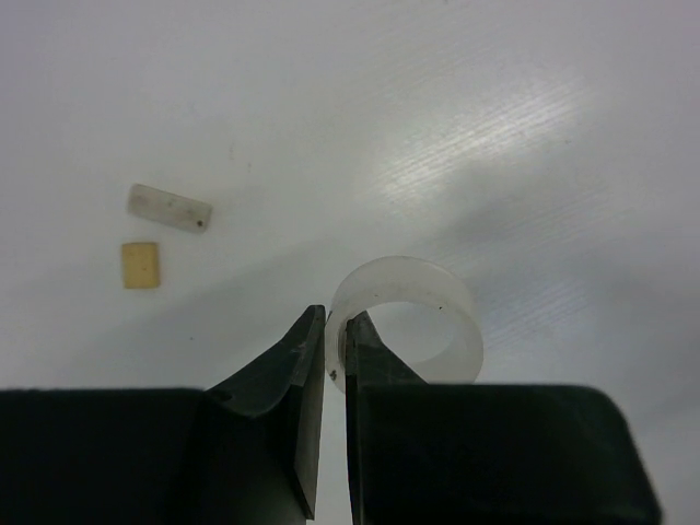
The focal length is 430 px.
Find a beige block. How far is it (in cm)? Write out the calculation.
Position in the image: (139, 265)
Opposite edges: (140, 243), (140, 288)
Size in pixels = 288 − 243 = 45 px
True size ≈ 3.2 cm
Depth = focal length × true size ÷ size in pixels = 430 × 3.2 ÷ 45 = 30.6 cm
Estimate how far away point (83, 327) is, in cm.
31.4
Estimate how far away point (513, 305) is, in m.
0.33
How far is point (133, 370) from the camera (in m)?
0.32
